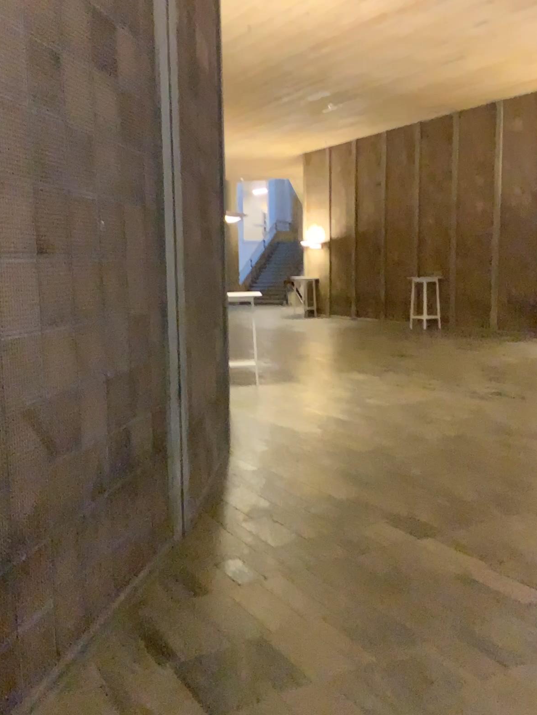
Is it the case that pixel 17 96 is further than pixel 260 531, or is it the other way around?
pixel 260 531

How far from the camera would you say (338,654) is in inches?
113

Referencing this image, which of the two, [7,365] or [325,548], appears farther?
[325,548]

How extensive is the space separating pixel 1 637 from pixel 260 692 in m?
0.93

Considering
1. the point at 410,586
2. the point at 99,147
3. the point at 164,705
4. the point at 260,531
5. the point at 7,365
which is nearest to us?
the point at 7,365

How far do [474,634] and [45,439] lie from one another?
1.91 m

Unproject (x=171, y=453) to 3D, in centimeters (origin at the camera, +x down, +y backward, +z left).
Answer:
(52, -393, 53)

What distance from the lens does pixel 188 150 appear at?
163 inches

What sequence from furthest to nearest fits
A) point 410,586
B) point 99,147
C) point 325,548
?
point 325,548 → point 410,586 → point 99,147

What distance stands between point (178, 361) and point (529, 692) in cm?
232

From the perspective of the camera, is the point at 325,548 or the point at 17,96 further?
the point at 325,548

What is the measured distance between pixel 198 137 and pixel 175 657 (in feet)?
9.44

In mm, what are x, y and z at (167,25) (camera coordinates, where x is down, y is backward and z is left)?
(-1718, -3719, 518)

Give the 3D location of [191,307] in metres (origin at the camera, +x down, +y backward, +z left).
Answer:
(-0.29, -4.24, 0.45)

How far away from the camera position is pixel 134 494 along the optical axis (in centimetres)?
342

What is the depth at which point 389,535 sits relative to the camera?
414cm

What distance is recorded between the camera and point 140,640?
300cm

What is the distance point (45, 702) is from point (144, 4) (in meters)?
3.02

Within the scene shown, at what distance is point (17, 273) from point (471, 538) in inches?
114

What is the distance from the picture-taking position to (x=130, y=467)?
3366 mm

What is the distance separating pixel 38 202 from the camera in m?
2.51

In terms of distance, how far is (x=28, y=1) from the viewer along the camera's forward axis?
2400mm

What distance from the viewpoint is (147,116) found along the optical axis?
138 inches
